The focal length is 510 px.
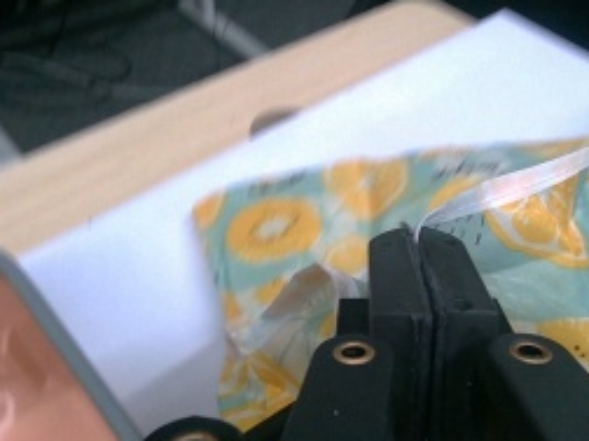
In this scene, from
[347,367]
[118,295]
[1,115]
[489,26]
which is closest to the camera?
[347,367]

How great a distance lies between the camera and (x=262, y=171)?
1.069 ft

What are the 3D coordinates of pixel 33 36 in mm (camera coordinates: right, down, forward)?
(-794, -569, 1694)

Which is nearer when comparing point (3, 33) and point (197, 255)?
point (197, 255)

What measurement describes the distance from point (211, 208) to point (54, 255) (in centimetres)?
8.5

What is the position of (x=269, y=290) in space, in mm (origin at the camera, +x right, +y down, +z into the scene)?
(-11, 35, 253)

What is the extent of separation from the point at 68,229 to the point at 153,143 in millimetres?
85

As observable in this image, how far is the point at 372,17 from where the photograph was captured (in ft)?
1.58

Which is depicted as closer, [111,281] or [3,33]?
[111,281]

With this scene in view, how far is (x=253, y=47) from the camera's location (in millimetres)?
1645

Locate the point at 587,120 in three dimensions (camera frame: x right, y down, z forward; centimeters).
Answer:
(22.1, -7.6, 35.7)

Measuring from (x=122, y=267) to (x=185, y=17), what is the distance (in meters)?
1.68

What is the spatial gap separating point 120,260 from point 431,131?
21.6cm

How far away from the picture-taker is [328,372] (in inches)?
2.56

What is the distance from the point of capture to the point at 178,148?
1.182 ft

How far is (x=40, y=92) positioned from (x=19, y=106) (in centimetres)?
7.1

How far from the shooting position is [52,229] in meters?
0.31

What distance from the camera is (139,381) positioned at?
9.39 inches

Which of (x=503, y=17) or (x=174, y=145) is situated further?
(x=503, y=17)

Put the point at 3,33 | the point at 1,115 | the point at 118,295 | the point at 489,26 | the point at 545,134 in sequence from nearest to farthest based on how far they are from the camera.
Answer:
the point at 118,295 < the point at 545,134 < the point at 489,26 < the point at 1,115 < the point at 3,33

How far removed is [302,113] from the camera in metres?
0.36

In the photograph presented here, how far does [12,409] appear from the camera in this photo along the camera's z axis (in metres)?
0.23

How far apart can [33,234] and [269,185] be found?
0.14 meters
